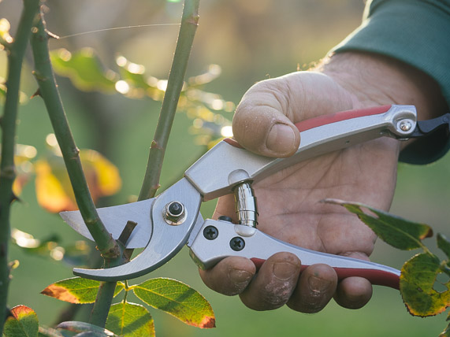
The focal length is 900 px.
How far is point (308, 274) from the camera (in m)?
0.432
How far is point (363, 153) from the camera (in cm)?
55.2
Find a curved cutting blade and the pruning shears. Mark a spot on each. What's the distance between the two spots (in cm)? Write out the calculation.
Curved cutting blade: at (160, 236), depth ≈ 41.6 cm
Pruning shears: at (236, 178), depth ≈ 44.6 cm
Difference in the image plane ≈ 4.7 cm
Depth difference = 44.6 - 41.6 = 3.0 cm
Distance = √(difference in the image plane² + depth difference²) = √(4.7² + 3.0²) = 5.6 cm
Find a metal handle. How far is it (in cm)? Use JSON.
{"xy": [310, 146], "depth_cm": 46.4}
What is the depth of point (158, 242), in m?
0.413
